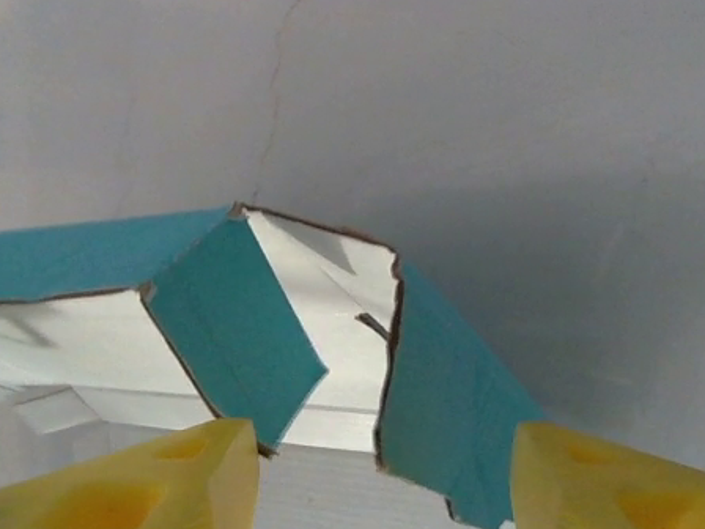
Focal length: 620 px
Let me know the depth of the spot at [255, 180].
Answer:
Depth: 30.2 cm.
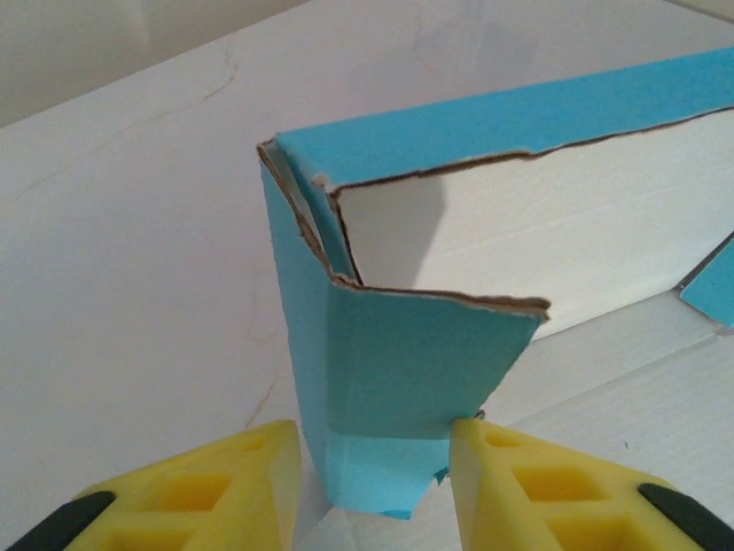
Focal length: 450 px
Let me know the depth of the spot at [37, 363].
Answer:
Depth: 21.4 cm.
